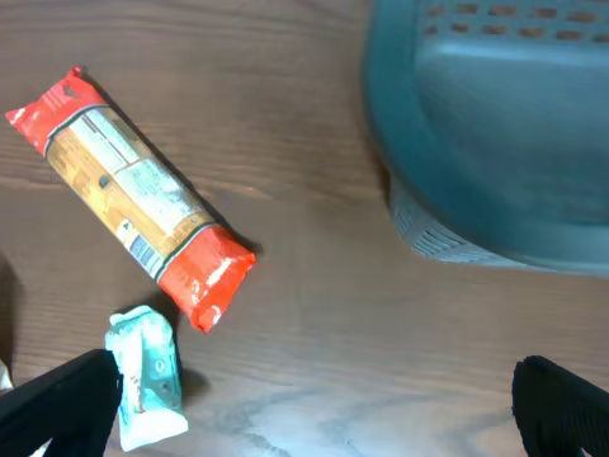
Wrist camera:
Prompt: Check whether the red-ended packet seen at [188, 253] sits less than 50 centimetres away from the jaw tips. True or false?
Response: true

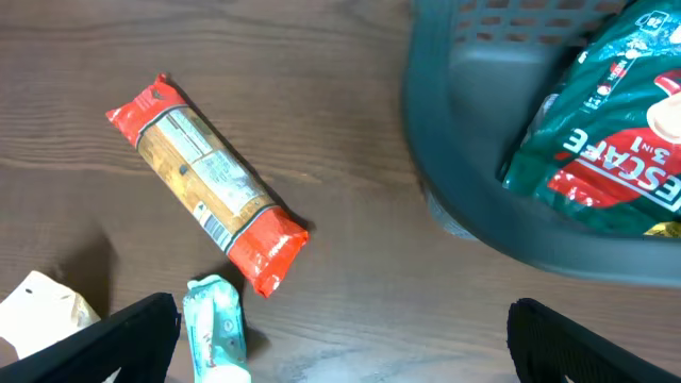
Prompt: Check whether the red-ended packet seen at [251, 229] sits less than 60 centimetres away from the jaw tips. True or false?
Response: true

